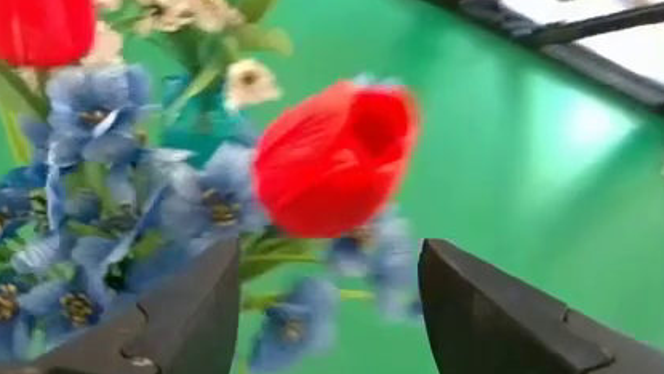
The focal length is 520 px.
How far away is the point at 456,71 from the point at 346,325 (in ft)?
1.389

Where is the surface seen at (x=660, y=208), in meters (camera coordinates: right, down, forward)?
(0.409, 0.026, 0.703)

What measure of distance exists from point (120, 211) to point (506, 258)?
489 mm

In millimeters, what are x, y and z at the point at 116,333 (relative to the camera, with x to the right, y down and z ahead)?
(-28, 19, 64)

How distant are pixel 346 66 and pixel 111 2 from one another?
17.54 inches

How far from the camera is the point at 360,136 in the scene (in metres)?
0.115

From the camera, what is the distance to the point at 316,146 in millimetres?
118

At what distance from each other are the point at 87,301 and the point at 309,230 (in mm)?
68

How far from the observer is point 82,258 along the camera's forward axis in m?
0.141

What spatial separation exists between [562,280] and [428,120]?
9.08 inches

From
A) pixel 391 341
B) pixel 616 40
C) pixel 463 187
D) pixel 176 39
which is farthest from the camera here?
pixel 616 40

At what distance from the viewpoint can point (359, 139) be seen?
0.115m

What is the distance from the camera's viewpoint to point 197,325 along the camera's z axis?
7.2 cm

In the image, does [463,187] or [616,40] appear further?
[616,40]

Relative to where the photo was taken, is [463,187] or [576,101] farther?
[576,101]

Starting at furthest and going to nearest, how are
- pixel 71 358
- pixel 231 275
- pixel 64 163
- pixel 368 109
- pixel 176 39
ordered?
pixel 176 39 > pixel 64 163 > pixel 368 109 > pixel 231 275 > pixel 71 358

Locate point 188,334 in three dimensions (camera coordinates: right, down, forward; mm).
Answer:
(-19, 20, 68)

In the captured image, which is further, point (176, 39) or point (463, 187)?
point (463, 187)

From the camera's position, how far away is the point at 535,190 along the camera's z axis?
642mm

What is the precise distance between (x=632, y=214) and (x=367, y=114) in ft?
2.185

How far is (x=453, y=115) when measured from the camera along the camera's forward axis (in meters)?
0.675

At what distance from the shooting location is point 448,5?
0.805 meters

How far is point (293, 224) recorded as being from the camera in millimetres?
132
